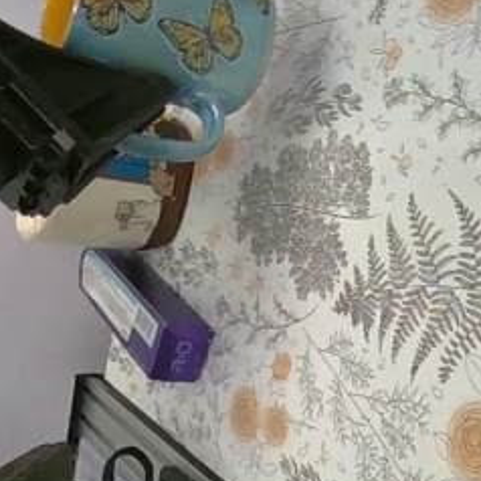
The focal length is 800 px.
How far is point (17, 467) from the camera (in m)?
0.126
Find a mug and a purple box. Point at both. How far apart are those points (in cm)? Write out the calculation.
Mug: at (138, 3), depth ≈ 40.6 cm
Purple box: at (148, 316), depth ≈ 60.7 cm
Offset across the image ≈ 15.4 cm
Depth offset = 60.7 - 40.6 = 20.1 cm
Total distance = sqrt(offset across the image^2 + depth offset^2) = sqrt(15.4^2 + 20.1^2) = 25.3 cm
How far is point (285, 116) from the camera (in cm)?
53.7
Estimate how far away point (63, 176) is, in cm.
38.2
